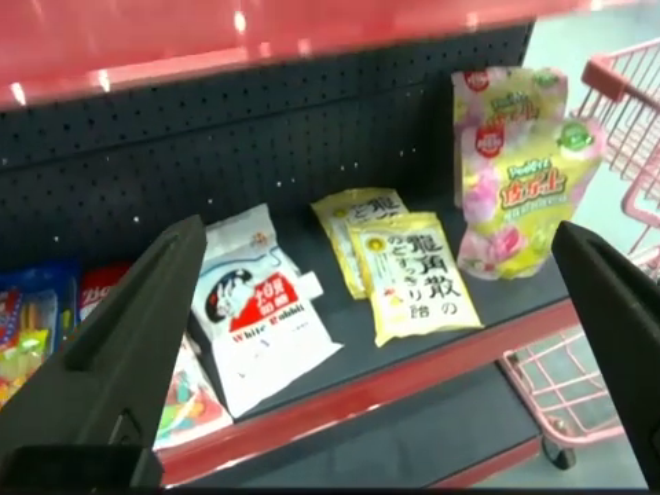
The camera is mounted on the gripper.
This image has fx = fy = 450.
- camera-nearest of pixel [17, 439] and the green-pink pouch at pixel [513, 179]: pixel [17, 439]
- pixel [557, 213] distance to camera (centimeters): 54
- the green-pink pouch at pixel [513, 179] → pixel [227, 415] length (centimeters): 40
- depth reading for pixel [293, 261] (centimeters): 61
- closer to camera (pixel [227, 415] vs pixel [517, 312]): pixel [227, 415]
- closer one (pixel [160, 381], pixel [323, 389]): pixel [160, 381]
